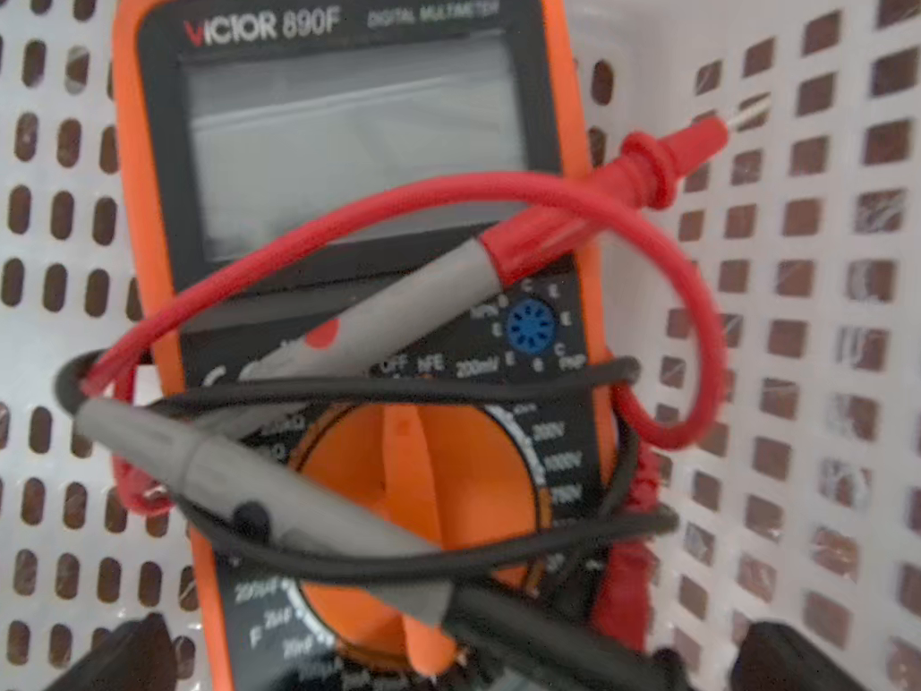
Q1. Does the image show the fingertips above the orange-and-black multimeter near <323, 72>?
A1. No.

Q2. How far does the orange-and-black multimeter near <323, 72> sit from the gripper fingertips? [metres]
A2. It measures 0.089 m.

